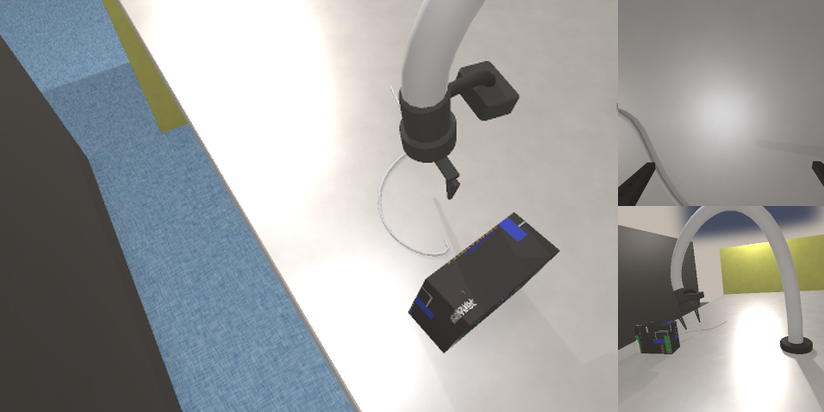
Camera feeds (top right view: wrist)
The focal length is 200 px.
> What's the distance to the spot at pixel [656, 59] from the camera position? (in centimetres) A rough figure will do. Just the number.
15
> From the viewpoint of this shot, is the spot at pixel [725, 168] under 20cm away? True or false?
true
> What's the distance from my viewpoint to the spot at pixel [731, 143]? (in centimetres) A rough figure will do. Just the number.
14
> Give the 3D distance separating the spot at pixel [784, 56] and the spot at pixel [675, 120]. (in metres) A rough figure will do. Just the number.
0.09
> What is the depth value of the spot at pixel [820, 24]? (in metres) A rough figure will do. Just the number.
0.14
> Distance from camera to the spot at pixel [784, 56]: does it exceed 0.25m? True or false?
false
